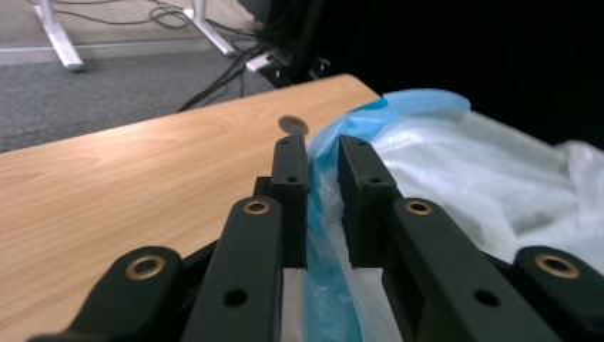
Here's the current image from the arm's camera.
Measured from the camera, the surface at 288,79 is 1.719 m away.
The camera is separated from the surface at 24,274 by 0.240 m.
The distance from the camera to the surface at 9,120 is 1.033 m.
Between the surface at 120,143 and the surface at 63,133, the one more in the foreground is the surface at 120,143.
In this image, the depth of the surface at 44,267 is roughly 0.247 m.
